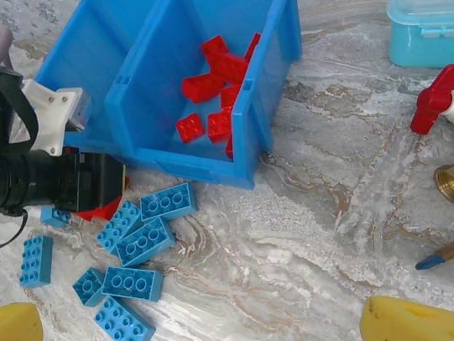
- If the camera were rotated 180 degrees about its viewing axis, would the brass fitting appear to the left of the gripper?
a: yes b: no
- a: yes
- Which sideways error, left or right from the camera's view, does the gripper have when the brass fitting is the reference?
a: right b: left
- b: left
